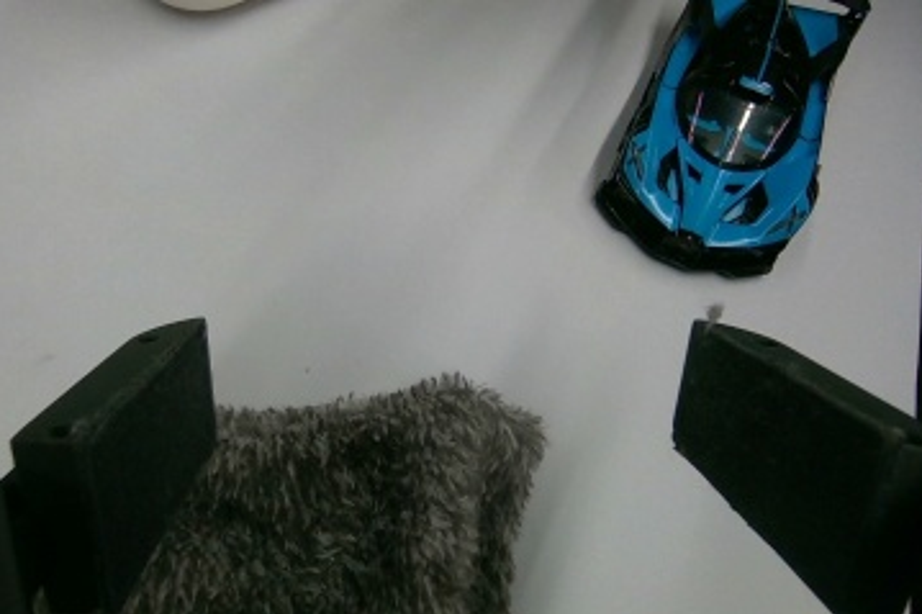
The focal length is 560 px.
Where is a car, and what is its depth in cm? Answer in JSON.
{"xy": [707, 191], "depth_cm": 19.3}
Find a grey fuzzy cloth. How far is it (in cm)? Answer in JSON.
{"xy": [347, 517], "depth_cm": 12.5}
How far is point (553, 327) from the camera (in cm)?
18.9
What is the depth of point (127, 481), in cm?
6.8
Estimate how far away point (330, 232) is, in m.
0.202
